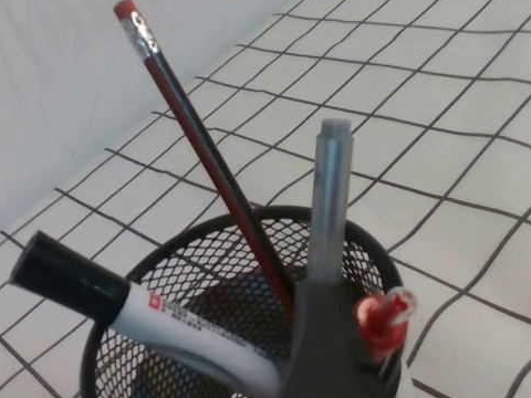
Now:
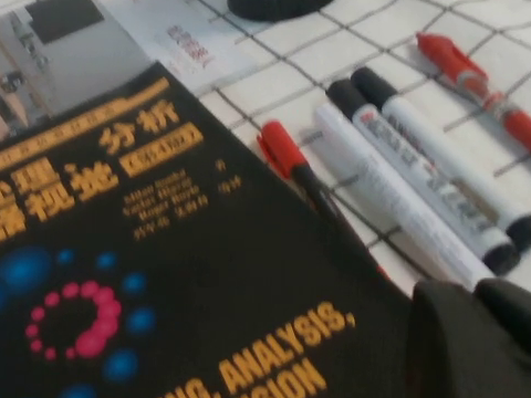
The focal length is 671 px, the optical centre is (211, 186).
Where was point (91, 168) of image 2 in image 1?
out of view
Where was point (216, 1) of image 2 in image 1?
out of view
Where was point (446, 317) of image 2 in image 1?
on the gripper
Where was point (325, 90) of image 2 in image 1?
out of view
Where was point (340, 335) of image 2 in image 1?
out of view
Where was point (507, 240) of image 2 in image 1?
out of view
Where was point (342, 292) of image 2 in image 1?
out of view
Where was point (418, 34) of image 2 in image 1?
out of view
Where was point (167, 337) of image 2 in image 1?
out of view
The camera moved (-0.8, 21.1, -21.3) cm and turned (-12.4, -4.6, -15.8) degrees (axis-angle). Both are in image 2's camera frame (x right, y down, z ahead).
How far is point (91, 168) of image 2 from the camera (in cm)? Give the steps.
In image 1: out of view, so can't triangulate
Estimated depth ≈ 33.4 cm
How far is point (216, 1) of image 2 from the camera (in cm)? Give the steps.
In image 1: out of view, so can't triangulate
Estimated depth ≈ 50.8 cm
